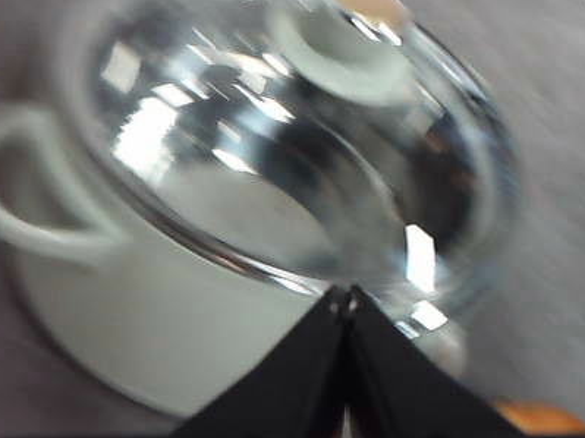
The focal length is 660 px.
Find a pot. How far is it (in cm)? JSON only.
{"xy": [138, 188], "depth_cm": 24.0}
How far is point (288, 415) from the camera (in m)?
0.084
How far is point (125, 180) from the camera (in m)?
0.240
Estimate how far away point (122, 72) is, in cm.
31.8
